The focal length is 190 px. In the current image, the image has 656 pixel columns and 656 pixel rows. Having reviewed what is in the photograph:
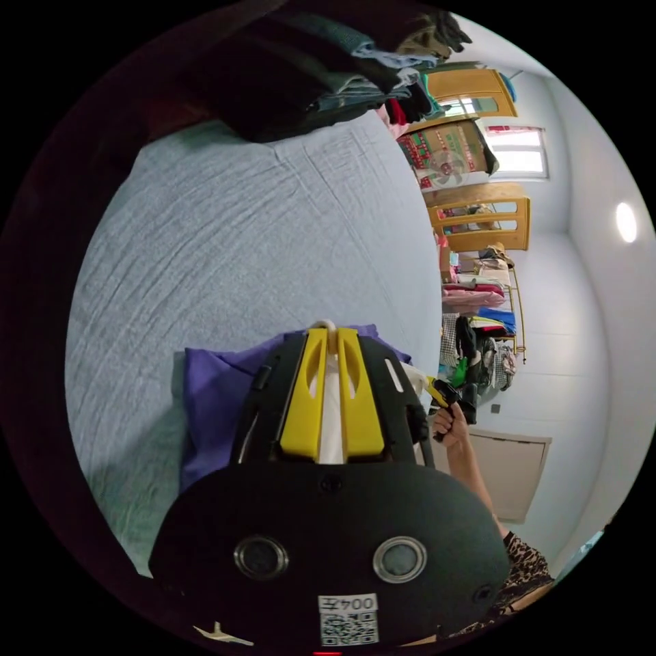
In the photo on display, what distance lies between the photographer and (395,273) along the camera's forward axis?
0.37 m

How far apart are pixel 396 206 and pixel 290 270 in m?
0.37

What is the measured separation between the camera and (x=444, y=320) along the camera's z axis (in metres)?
1.64

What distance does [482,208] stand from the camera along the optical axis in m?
2.19

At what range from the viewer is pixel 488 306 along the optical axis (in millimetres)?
1931

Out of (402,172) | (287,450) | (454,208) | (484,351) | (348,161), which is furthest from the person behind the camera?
(454,208)

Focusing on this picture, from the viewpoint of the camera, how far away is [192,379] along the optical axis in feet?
0.36

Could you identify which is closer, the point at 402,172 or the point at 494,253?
the point at 402,172

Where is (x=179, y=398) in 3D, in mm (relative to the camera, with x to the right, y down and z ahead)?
(-108, 47, 109)

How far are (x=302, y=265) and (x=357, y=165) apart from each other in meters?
0.25

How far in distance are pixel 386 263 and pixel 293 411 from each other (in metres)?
0.33

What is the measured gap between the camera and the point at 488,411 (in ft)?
5.68

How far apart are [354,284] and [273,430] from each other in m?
0.23

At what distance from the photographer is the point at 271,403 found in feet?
0.24

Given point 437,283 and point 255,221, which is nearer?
point 255,221

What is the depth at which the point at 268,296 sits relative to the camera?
164 millimetres

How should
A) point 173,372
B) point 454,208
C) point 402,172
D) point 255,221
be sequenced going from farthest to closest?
point 454,208 → point 402,172 → point 255,221 → point 173,372

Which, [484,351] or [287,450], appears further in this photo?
[484,351]

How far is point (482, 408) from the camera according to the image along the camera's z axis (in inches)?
70.68

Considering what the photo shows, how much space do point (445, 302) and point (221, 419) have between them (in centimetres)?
263.0

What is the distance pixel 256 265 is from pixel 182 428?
0.475ft

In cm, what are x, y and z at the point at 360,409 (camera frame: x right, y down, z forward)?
(1.2, 3.1, 7.4)

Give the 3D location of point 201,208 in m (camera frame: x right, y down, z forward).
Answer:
(-0.098, -0.096, 0.110)
